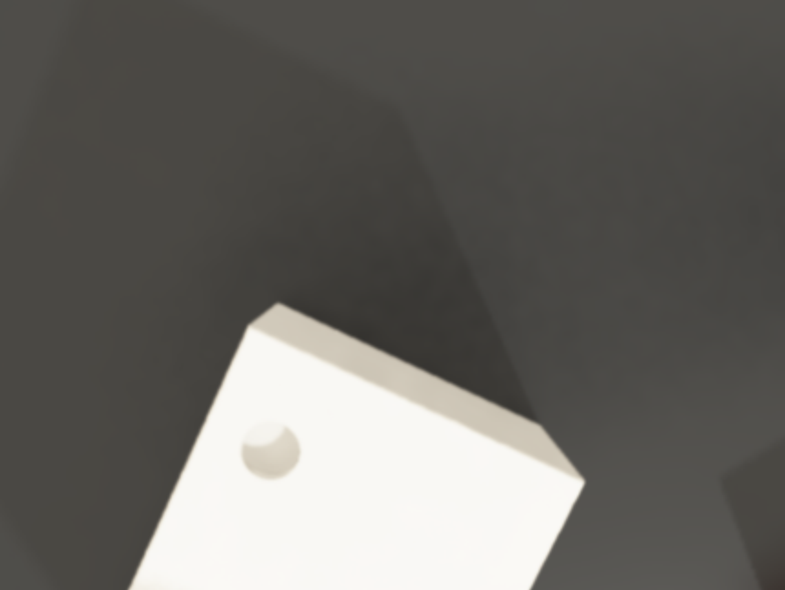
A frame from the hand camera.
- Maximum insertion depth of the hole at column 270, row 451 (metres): 0.005
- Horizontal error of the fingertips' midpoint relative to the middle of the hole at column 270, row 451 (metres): 0.029
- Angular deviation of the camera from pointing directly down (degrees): 4
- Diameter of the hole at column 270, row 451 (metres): 0.013
